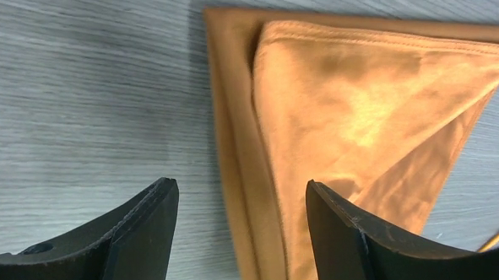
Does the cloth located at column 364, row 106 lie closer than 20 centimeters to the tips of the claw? yes
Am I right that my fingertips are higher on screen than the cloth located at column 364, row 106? no
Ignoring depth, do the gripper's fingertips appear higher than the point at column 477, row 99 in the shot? no
